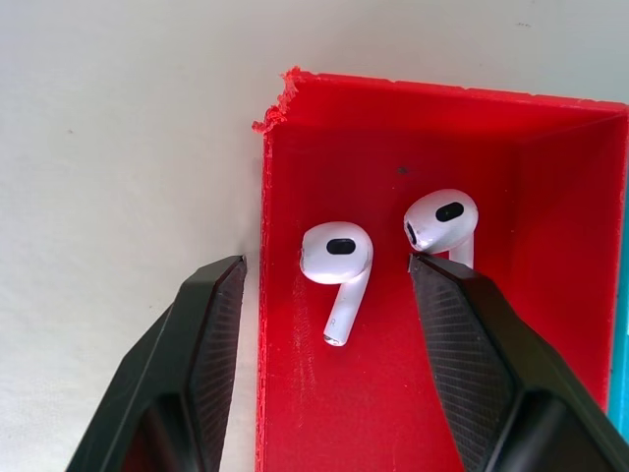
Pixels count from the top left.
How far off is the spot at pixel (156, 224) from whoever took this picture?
roughly 4.4 inches
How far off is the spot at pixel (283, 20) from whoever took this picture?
roughly 4.4 inches
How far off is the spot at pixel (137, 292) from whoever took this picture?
roughly 4.4 inches
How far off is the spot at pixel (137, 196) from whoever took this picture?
roughly 4.4 inches
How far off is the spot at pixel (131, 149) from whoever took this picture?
roughly 4.3 inches
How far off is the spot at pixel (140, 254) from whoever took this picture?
roughly 4.4 inches
